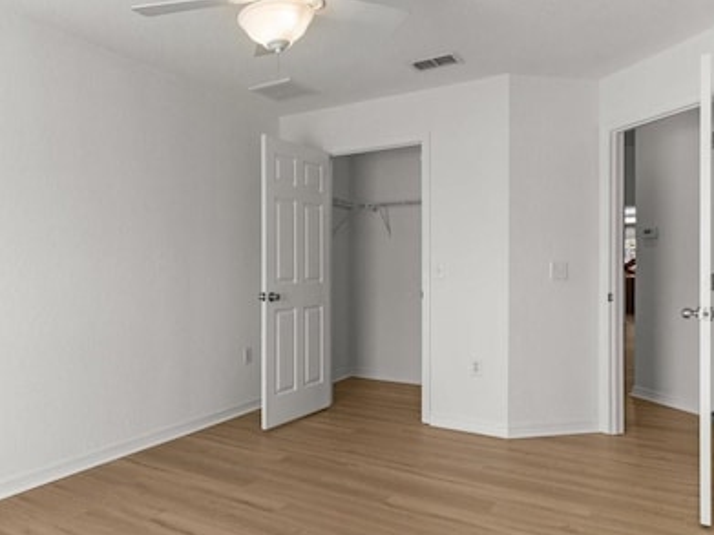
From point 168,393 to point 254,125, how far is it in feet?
7.13

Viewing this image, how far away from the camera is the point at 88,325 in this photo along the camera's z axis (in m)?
3.18

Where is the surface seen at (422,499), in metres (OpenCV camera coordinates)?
(0.31, 1.13, 2.89)

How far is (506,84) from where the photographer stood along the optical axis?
4.05 metres

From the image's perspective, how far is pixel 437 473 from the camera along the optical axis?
10.7ft

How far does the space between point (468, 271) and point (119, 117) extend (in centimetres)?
249

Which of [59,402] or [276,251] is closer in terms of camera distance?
[59,402]

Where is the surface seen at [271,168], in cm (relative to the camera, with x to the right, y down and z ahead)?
(-61, -68, 409)

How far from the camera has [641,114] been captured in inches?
151

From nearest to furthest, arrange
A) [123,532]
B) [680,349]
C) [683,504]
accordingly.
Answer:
[123,532] → [683,504] → [680,349]

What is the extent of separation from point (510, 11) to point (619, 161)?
1.58 meters

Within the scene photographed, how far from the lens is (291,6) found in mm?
2212

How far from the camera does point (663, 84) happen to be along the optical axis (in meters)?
3.67

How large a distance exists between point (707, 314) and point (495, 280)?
1.58 meters

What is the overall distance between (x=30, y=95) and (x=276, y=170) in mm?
1690

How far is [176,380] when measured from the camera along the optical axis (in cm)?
378

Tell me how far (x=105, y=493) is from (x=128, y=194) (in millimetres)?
1714

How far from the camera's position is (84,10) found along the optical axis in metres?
2.81

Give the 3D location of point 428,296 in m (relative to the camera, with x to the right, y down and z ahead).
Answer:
(0.50, 0.22, 4.36)

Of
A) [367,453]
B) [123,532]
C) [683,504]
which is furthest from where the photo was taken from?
[367,453]

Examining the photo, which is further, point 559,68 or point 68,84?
point 559,68

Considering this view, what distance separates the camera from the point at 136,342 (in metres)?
3.48
